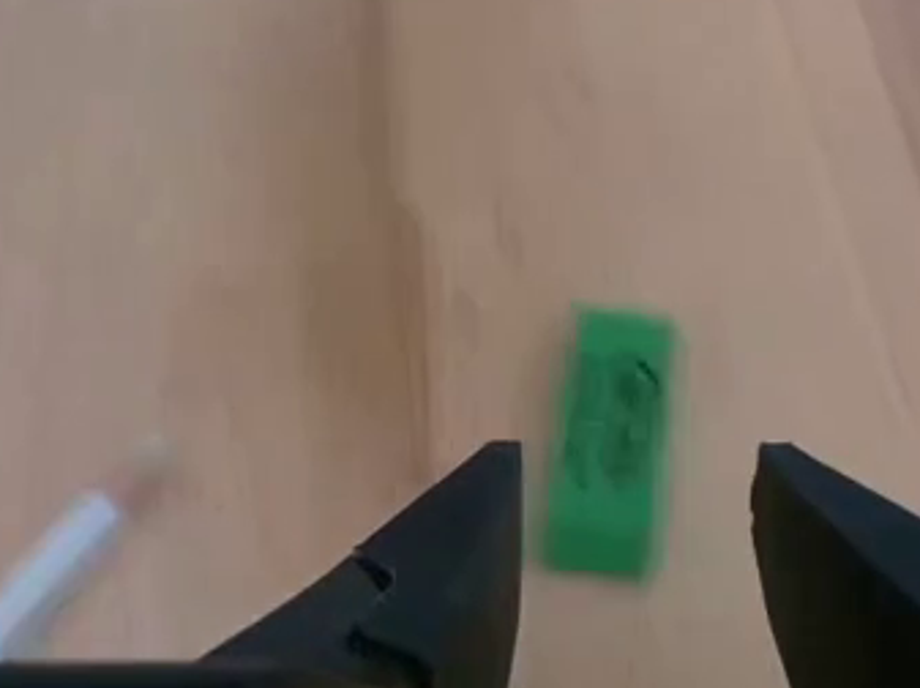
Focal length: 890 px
The axial distance from the jaws to the green eraser is 0.04 meters.
